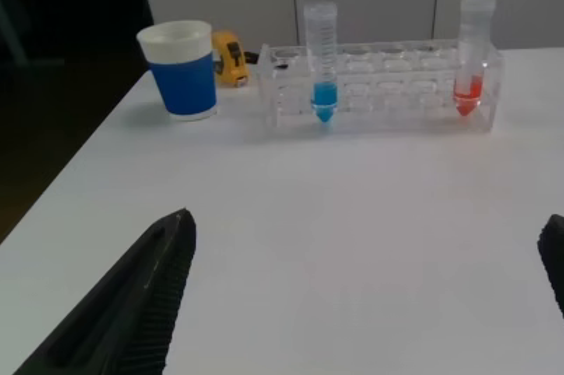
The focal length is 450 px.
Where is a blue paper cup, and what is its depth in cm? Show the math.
Location: (175, 42)
Edges: (173, 21), (180, 119)
Span in the image = √((180 − 173)² + (119 − 21)²) = 98 px
Actual span ≈ 10.7 cm
Distance from the camera = focal length × actual span / span in the image = 450 × 10.7 / 98 = 49.1 cm
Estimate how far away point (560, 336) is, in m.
0.271
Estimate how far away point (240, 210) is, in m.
0.383
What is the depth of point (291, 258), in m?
0.335
